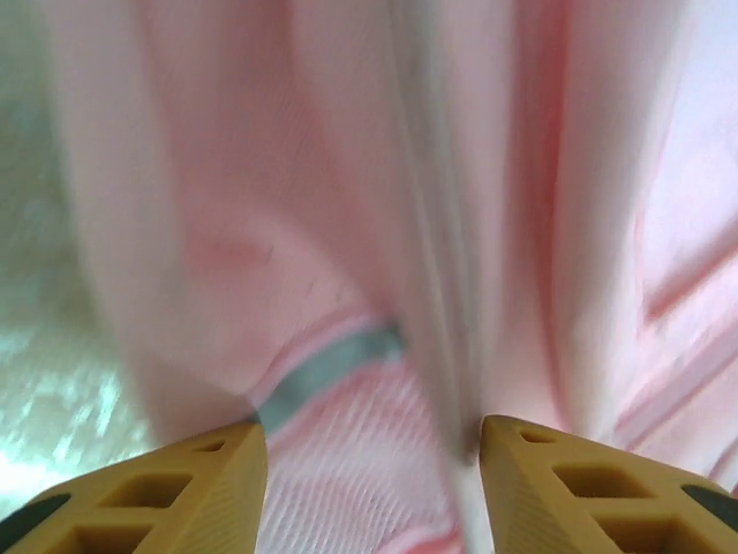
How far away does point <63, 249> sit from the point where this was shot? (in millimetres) Point <63, 249> sits about 92 mm away.
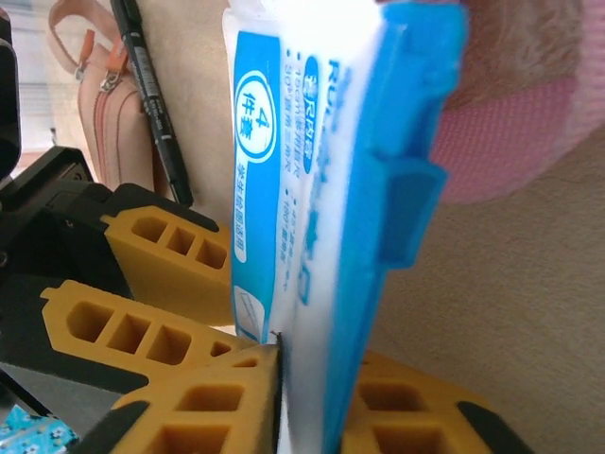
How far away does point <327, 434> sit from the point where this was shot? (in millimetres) Point <327, 434> sits about 62 mm away.
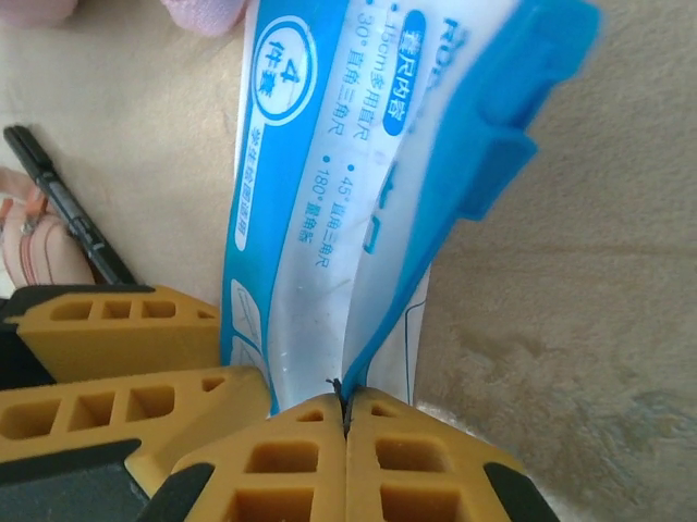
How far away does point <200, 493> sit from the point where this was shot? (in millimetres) Point <200, 493> sits about 56 mm away.
